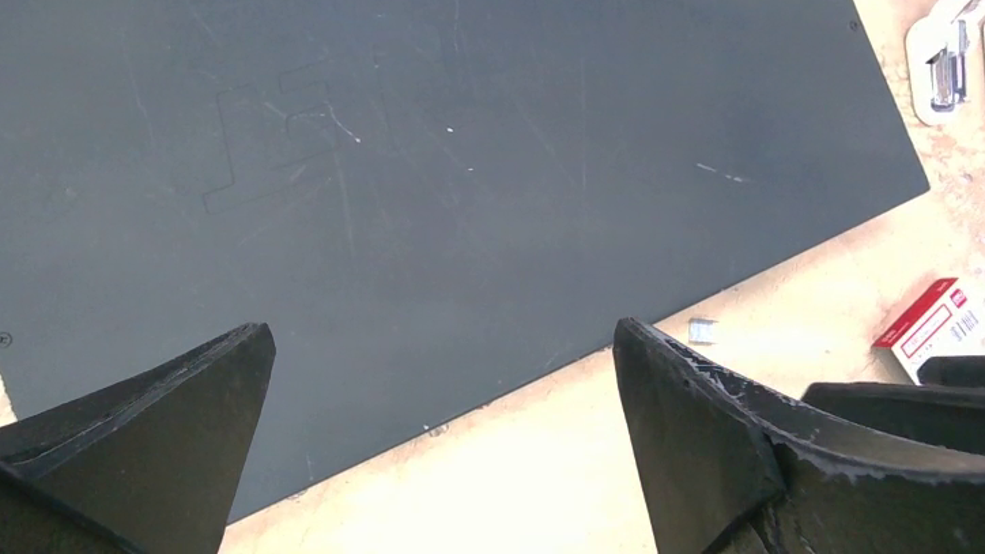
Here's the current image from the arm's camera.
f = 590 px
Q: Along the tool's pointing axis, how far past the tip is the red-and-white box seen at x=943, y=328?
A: 10.9 centimetres
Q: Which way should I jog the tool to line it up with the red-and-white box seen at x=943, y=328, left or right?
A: right
